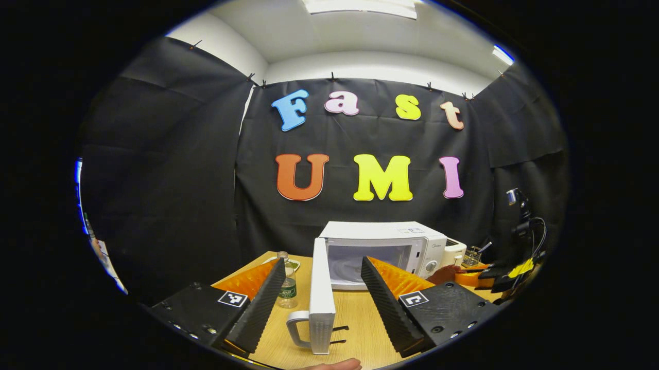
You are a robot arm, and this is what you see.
(1) What depth does the camera see the spot at pixel x=341, y=182 at?
Solution: approx. 856 mm
(2) Between the spot at pixel x=313, y=97 and the spot at pixel x=418, y=97, how far is it?
Solution: approx. 724 mm
(3) I want to know how far the spot at pixel x=418, y=97 is from the camera.
Solution: approx. 853 mm
(4) i need the depth for the spot at pixel x=313, y=97
Solution: approx. 927 mm
(5) How far does the spot at pixel x=246, y=85 sit from the spot at pixel x=238, y=109?
Solution: approx. 251 mm
(6) So how far away from us is the spot at pixel x=373, y=98 in this picture?
Solution: approx. 895 mm
